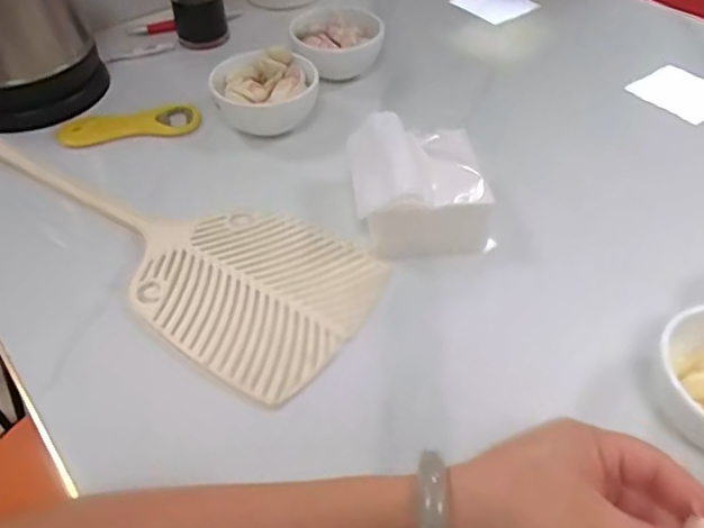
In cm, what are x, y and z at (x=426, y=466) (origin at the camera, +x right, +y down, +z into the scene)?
(3.3, 9.0, 27.8)

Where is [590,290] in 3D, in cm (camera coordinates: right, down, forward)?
(17.0, 1.9, 44.8)

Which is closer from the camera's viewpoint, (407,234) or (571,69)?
(407,234)

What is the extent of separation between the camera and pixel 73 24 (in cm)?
61.1

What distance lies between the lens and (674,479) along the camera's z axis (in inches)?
10.60

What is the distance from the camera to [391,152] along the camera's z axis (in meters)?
0.461

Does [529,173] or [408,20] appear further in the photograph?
[408,20]

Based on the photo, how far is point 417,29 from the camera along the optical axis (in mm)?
676

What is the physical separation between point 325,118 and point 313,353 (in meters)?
0.264

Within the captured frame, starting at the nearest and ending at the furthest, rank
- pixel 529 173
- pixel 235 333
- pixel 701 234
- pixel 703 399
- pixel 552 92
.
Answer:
pixel 703 399
pixel 235 333
pixel 701 234
pixel 529 173
pixel 552 92

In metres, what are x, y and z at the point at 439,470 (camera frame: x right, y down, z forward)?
(0.038, 0.091, 0.276)

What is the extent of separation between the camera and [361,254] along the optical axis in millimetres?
477

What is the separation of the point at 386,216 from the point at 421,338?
91 mm

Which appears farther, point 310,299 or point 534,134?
point 534,134

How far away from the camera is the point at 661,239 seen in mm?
492

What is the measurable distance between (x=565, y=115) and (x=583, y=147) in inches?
1.78

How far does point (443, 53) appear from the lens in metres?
0.654

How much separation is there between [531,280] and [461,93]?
261 mm

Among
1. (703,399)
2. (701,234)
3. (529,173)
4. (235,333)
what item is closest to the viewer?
(703,399)

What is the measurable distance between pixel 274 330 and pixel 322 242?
0.294 ft

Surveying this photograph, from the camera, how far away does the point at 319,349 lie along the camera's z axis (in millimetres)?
423

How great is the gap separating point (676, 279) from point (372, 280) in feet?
0.727

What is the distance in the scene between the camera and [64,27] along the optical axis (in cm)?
60.7
